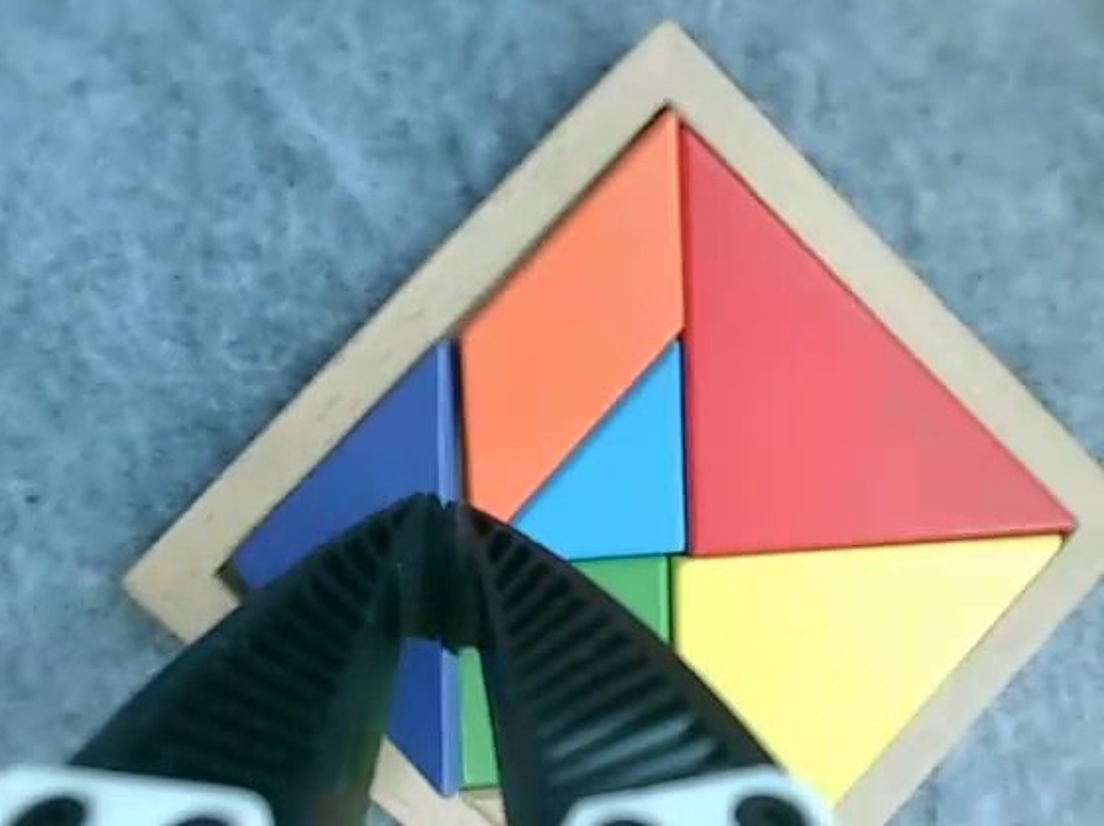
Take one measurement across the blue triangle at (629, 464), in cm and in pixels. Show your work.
Actual size ≈ 1.9 cm
Edge pixels: (593, 431), (684, 513)
Apparent size = √((684 - 593)² + (513 - 431)²) = 122 px
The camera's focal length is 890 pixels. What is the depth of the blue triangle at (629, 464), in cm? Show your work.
Depth = focal length × actual size / apparent size = 890 × 1.9 / 122 = 13.9 cm
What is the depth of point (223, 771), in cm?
8.0
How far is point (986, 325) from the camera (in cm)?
15.5
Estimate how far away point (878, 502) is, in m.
0.144
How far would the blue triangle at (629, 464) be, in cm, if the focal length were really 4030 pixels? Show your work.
Depth = focal length × actual size / apparent size = 4030 × 1.9 / 122 = 62.8 cm
